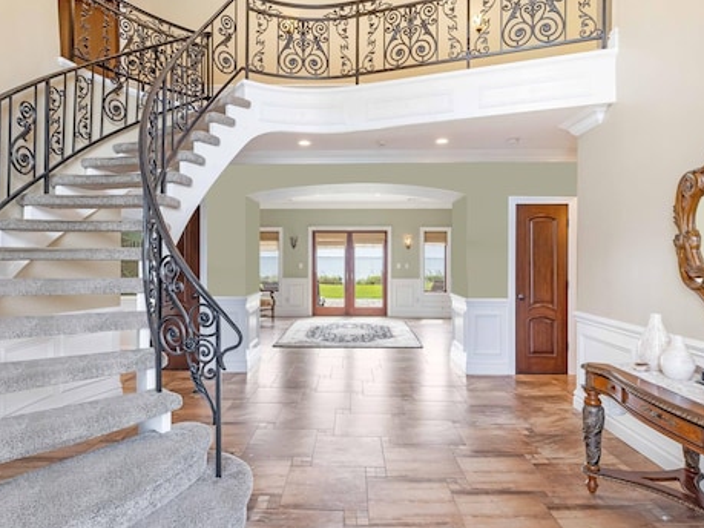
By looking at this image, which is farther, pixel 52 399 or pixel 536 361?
pixel 536 361

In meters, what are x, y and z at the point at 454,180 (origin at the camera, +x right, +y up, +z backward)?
(1.35, 1.10, -6.22)

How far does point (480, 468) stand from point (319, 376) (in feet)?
9.51

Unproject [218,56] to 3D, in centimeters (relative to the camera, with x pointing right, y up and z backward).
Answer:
(-184, 287, -648)

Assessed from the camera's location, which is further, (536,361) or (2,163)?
(536,361)

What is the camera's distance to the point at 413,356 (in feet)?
23.7

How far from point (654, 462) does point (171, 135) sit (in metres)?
4.76

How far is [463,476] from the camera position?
10.4 feet

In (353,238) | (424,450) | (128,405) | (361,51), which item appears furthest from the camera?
(353,238)

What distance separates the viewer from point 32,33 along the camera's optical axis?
3.99m

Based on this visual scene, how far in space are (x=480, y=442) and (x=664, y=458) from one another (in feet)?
4.07

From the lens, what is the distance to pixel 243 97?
185 inches

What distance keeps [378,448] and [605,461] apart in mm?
1661

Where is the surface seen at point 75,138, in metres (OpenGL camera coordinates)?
(-2.58, 1.17, -4.36)

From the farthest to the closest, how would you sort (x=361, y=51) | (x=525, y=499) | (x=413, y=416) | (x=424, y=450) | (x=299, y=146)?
1. (x=361, y=51)
2. (x=299, y=146)
3. (x=413, y=416)
4. (x=424, y=450)
5. (x=525, y=499)

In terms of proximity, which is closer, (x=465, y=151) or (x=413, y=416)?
(x=413, y=416)

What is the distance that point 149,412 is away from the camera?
2.36 meters

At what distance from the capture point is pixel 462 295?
21.3ft

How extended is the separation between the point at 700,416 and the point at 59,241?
478cm

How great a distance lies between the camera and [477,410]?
4.62m

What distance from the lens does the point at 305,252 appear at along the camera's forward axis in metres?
12.8

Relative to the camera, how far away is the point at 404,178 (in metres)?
6.26

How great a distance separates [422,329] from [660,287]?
23.6ft
